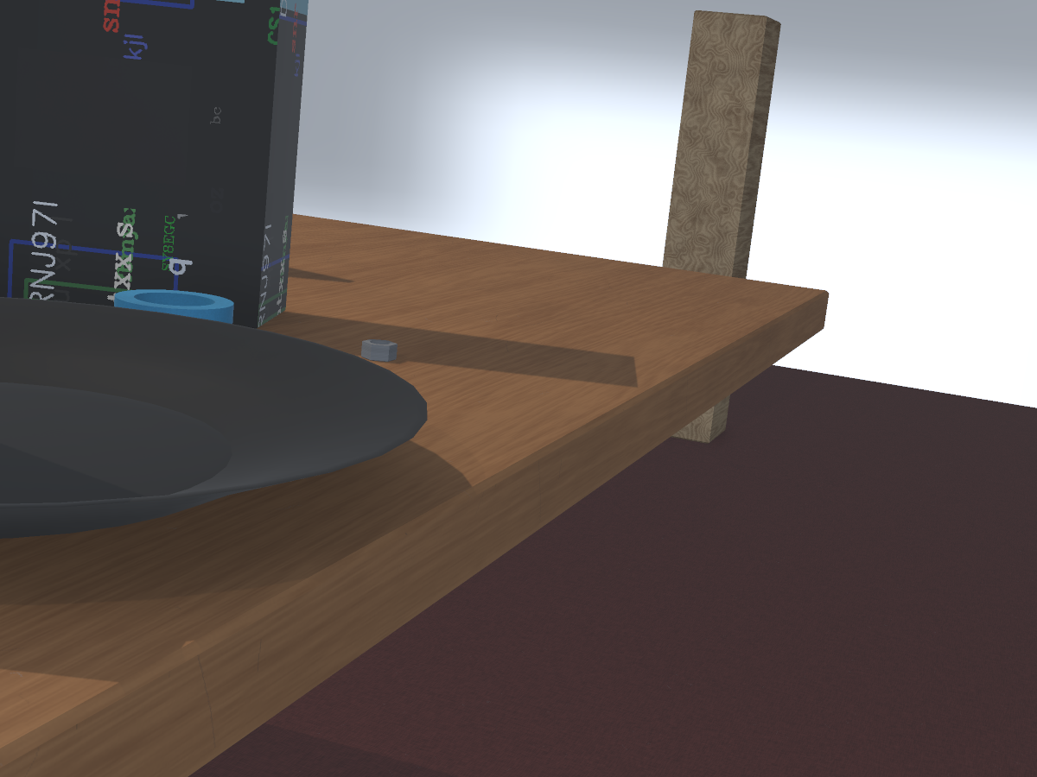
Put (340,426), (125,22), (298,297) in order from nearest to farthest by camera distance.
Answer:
1. (340,426)
2. (125,22)
3. (298,297)

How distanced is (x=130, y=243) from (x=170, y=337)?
14.8cm

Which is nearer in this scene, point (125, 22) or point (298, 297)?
point (125, 22)

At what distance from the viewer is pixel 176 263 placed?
637mm

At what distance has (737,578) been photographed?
257.2cm

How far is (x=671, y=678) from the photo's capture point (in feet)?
6.833

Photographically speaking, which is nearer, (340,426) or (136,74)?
(340,426)

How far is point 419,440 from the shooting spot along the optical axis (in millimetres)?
471

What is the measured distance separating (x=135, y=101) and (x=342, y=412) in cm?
26.0

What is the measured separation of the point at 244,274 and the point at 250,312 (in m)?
0.017

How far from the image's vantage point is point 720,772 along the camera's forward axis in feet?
5.902

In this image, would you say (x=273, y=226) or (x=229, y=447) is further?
(x=273, y=226)

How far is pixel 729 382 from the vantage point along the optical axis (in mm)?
752

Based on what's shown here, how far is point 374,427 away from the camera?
0.402 m

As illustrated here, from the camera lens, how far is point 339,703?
6.168 feet

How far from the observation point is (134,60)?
2.037 ft

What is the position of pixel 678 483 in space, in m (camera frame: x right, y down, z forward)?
(0.356, 0.210, 3.192)

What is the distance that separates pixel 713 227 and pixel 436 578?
3186 mm

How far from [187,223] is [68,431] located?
0.230 meters

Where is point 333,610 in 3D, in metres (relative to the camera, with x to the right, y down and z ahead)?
(-0.044, 0.053, 0.342)

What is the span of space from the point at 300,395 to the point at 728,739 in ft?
5.093

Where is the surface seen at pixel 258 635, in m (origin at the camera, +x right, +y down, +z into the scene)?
(-0.056, 0.053, 0.309)

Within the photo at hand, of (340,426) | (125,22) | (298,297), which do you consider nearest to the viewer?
(340,426)
